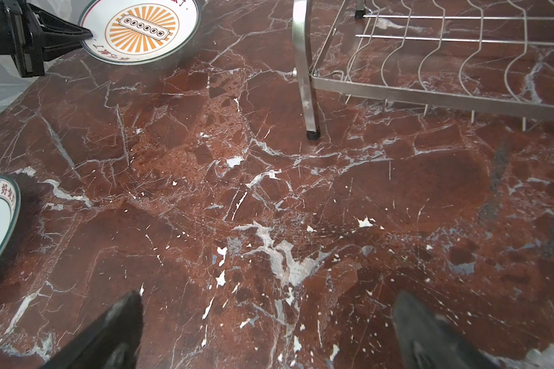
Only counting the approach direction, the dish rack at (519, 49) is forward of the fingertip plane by 25.8 cm.
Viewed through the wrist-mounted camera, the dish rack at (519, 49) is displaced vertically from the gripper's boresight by 6.4 cm up.
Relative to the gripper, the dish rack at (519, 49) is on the right.
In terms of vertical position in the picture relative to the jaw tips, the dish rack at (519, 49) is further up.
